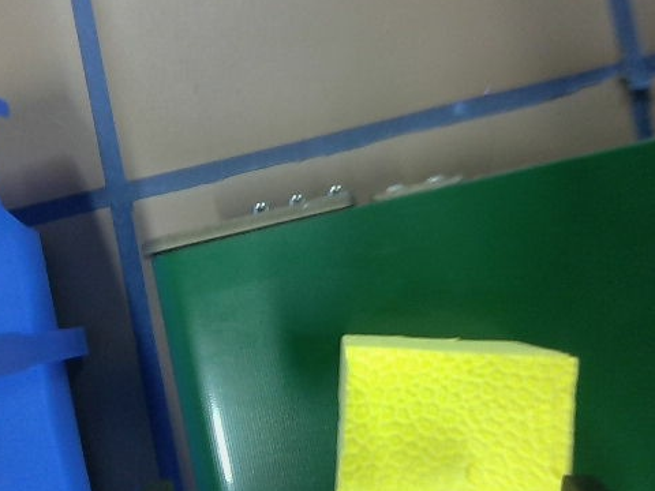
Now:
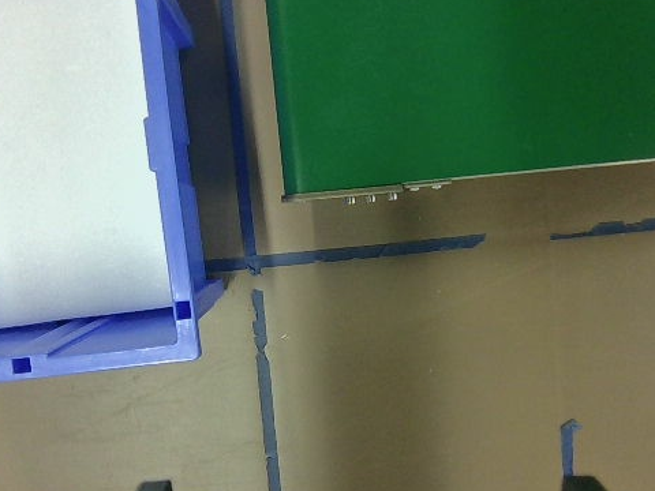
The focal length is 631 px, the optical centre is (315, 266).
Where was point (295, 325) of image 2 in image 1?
out of view
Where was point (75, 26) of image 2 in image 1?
out of view
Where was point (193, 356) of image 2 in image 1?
out of view
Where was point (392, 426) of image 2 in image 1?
out of view
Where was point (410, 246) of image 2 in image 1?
out of view
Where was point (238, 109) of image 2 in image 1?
[166, 436]
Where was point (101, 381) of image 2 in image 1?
out of view
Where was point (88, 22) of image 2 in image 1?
out of view
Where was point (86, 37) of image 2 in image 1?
out of view
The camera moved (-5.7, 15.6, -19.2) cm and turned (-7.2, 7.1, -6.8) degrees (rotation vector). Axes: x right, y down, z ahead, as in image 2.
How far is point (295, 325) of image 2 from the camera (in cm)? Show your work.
Match in image 1: out of view, so can't triangulate
Depth ≈ 50.9 cm
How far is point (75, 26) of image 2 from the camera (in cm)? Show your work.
Match in image 1: out of view, so can't triangulate
Depth ≈ 45.5 cm
